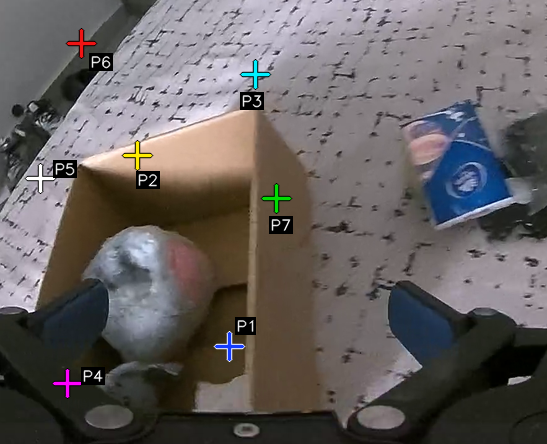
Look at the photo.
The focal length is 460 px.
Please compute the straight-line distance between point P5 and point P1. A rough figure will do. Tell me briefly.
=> About 315 mm.
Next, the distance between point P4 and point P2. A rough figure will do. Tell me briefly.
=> Roughly 266 mm in a straight line.
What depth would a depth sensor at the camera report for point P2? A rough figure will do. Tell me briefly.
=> 312 mm from the camera.
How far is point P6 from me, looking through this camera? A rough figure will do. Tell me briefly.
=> Depth: 1501 mm.
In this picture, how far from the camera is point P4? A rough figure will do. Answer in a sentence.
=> It's about 64 mm away.
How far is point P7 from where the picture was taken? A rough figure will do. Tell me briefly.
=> Roughly 262 mm from the viewpoint.
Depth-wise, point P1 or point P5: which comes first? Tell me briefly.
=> Looks like point P1.
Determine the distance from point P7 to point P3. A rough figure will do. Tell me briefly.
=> Straight line: 236 mm.
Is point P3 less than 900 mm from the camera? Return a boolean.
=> true
